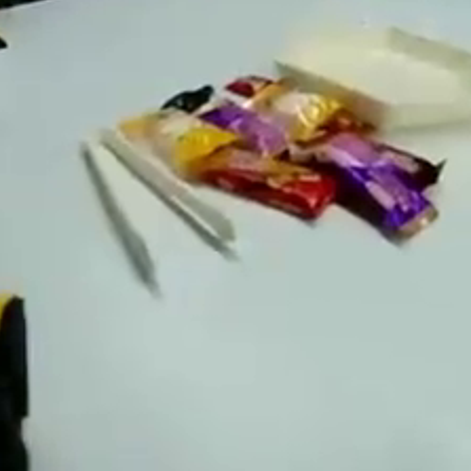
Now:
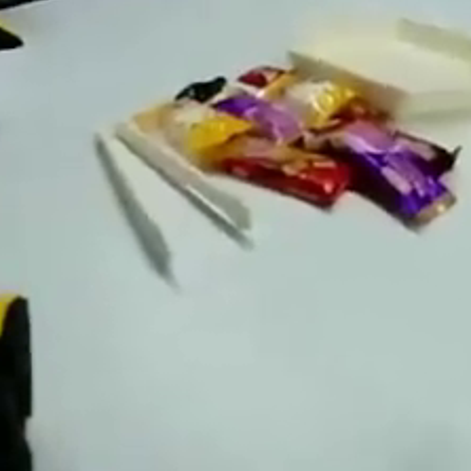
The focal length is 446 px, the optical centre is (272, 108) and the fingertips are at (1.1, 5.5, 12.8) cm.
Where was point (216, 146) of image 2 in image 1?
[201, 158]
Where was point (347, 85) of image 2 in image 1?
[333, 97]
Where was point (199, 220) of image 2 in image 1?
[184, 232]
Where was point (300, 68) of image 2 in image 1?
[287, 78]
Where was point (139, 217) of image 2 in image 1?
[125, 227]
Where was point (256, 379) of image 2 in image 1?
[239, 388]
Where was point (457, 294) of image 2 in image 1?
[439, 308]
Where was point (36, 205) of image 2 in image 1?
[23, 210]
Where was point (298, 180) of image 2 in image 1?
[283, 193]
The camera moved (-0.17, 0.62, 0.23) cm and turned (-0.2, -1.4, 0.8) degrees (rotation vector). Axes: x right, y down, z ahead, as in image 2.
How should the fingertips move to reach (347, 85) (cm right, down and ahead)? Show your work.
Match in image 1: (333, 97)
Lens distortion: small
Without the rotation = (333, 97) rotated by (0.2, 1.4, -0.8) degrees = (344, 94)
Shift in y = 94 - 85 = 9 px, too small to triangulate
Depth by eye ≈ 32.8 cm
Right of the camera = (x - centre x) * depth / focal length = (347 - 272) * 32.8 / 446 = 5.5 cm
Down from the camera = (y - centre y) * depth / focal length = (85 - 108) * 32.8 / 446 = -1.7 cm
From the fingertips = (right, down, depth) - fingertips = (5.5, -1.7, 32.8) - (1.1, 5.5, 12.8) = (4.4, -7.2, 20.0) cm
If I closed now, would that point be between the fingertips? no
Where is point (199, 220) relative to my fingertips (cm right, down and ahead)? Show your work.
Match in image 1: (184, 232)
Lens distortion: too large to triangulate
Depth by eye ≈ 22.0 cm
Right of the camera ≈ -3.7 cm
Down from the camera ≈ 5.7 cm
From the fingertips = (right, down, depth) - fingertips = (-3.7, 5.7, 22.0) - (1.1, 5.5, 12.8) = (-4.8, 0.2, 9.2) cm
If I closed now, would that point be between the fingertips? no
